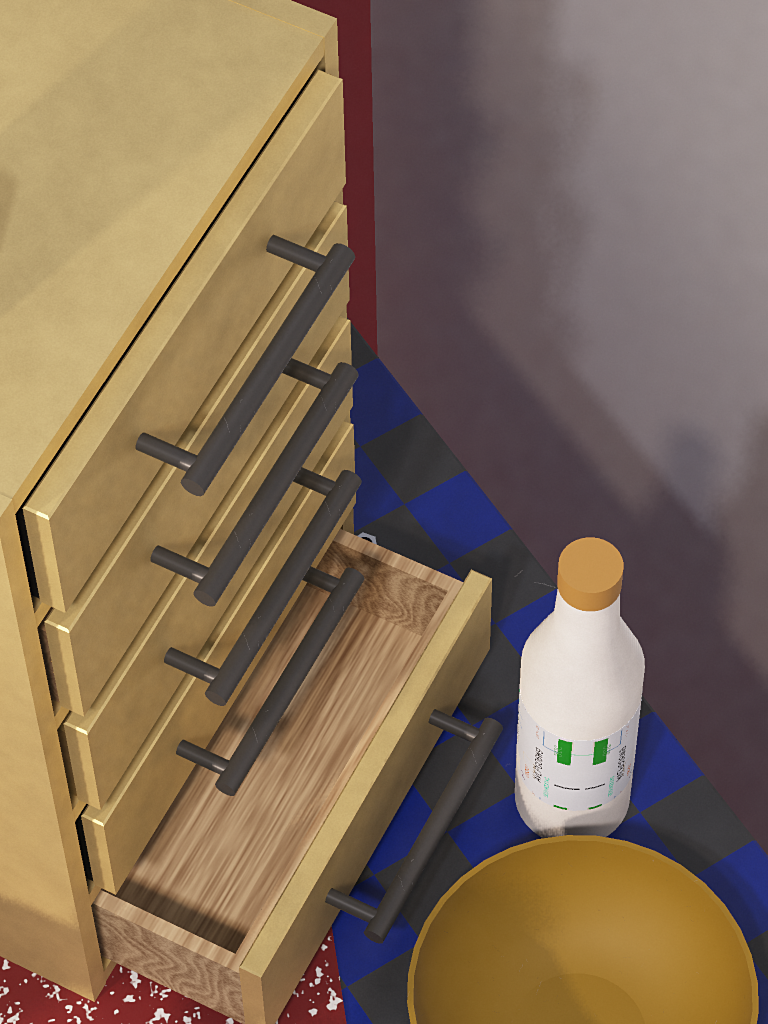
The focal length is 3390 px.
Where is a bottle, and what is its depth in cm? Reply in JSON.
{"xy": [579, 702], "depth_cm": 162.1}
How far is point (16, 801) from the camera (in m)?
1.533
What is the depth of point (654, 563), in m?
2.393
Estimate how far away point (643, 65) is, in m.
2.006
